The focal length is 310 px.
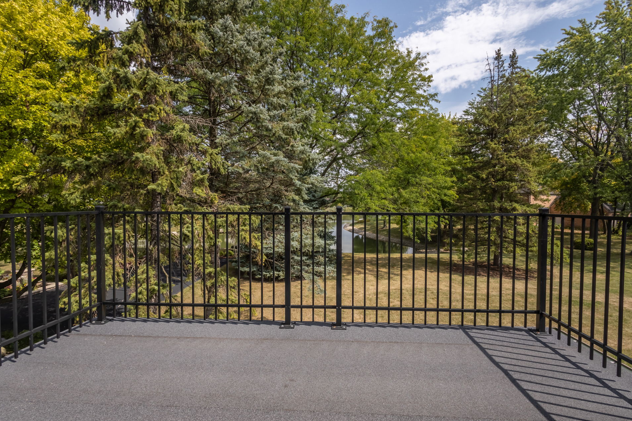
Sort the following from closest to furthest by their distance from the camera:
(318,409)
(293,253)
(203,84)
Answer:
(318,409)
(203,84)
(293,253)

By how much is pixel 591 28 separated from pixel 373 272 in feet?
55.8

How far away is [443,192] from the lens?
11.4 metres

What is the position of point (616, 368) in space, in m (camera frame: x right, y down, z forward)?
(2.19, 1.15, 2.18)

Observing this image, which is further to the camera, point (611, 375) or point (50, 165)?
point (50, 165)

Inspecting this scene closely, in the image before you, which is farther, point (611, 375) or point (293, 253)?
point (293, 253)

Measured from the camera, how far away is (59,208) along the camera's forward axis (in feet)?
28.5

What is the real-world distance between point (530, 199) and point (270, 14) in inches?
656

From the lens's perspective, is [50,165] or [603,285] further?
[603,285]

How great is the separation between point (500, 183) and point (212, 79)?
10.2 meters

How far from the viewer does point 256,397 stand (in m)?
1.90

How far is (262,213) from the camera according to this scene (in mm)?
3188

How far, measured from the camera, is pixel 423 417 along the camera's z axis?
5.60 ft

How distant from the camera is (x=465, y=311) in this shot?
9.06 feet

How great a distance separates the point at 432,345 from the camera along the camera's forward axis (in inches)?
102

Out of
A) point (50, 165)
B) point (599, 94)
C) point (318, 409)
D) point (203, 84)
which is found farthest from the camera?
point (599, 94)

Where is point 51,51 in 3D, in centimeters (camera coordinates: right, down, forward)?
(-674, -406, 807)

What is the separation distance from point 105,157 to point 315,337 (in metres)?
6.21

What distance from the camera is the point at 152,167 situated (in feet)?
20.4

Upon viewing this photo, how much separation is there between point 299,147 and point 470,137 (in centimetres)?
783

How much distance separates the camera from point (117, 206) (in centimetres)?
661

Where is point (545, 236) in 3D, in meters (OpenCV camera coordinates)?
(2.15, 0.24, 2.82)

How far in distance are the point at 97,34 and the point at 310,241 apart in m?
7.38
